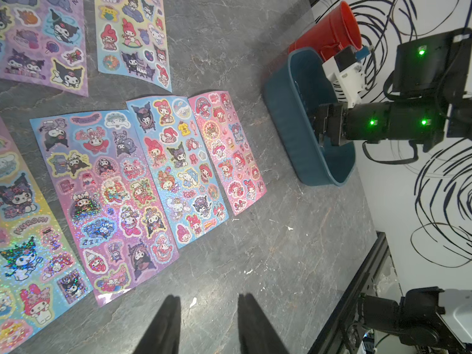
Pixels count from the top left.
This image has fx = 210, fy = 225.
Exercise: find the lateral displacement from the fingertips to the dark teal storage box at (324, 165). (Unit: cm) Roughly is fine. 20 centimeters right, roughly.
How far forward until the jaws are level with the dark teal storage box? (Unit: cm) Roughly is fine. Around 27 centimeters to go.
The pink sticker sheet at (217, 120) — how far ahead of the fingertips along the approach axis? (Unit: cm) Roughly is fine. Approximately 25 centimeters.
State whether the pink sticker sheet at (217, 120) appears left or right of the gripper. The answer is right.
